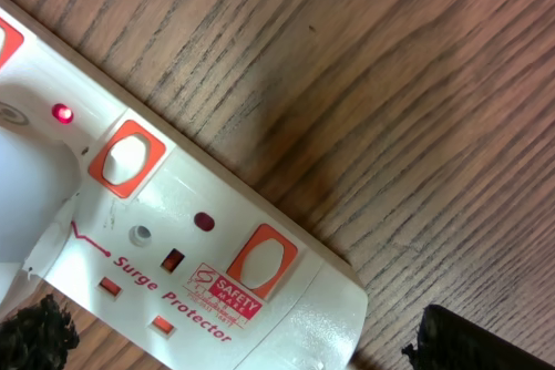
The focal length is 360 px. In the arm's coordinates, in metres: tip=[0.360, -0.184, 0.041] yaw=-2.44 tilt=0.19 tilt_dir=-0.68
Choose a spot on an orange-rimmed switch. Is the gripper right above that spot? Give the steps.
Orange-rimmed switch: at (265, 258)
Where the gripper would land: (248, 279)
Gap right in the picture ≈ 0.005 m
Gap up in the picture ≈ 0.006 m
Picture right, in the arm's axes = (cos(yaw), sin(yaw)) = (cos(-2.44), sin(-2.44)) = (-0.764, -0.645)
Picture up, in the arm's axes = (-sin(yaw), cos(yaw)) = (0.645, -0.764)
Move = gap right · picture right + gap up · picture up = 0.005 · (-0.764, -0.645) + 0.006 · (0.645, -0.764) = (0.000, -0.008) m
Goal = tip + move = (0.360, -0.184) + (0.000, -0.008) = (0.360, -0.192) m
Distance to move = √(0.000² + (-0.008)²) = 0.008 m
Lined up (within 0.02 m)? 0.008 < 0.02, so yes
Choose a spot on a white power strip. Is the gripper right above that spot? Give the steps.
White power strip: at (186, 263)
Where the gripper would land: (248, 279)
Gap right in the picture ≈ -0.021 m
Gap up in the picture ≈ 0.005 m
Picture right, in the arm's axes = (cos(yaw), sin(yaw)) = (cos(-2.44), sin(-2.44)) = (-0.764, -0.645)
Picture up, in the arm's axes = (-sin(yaw), cos(yaw)) = (0.645, -0.764)
Move = gap right · picture right + gap up · picture up = -0.021 · (-0.764, -0.645) + 0.005 · (0.645, -0.764) = (0.019, 0.010) m
Goal = tip + move = (0.360, -0.184) + (0.019, 0.010) = (0.379, -0.174) m
Distance to move = √(0.019² + 0.010²) = 0.021 m
Lined up (within 0.02 m)? 0.021 ≥ 0.02, so no
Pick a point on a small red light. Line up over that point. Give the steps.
Small red light: at (63, 113)
Where the gripper would land: (248, 279)
Gap right in the picture ≈ -0.058 m
Gap up in the picture ≈ 0.053 m
Picture right, in the arm's axes = (cos(yaw), sin(yaw)) = (cos(-2.44), sin(-2.44)) = (-0.764, -0.645)
Picture up, in the arm's axes = (-sin(yaw), cos(yaw)) = (0.645, -0.764)
Move = gap right · picture right + gap up · picture up = -0.058 · (-0.764, -0.645) + 0.053 · (0.645, -0.764) = (0.078, -0.003) m
Goal = tip + move = (0.360, -0.184) + (0.078, -0.003) = (0.438, -0.187) m
Distance to move = √(0.078² + (-0.003)²) = 0.078 m
Lined up before moving (within 0.02 m)? 0.078 ≥ 0.02, so no
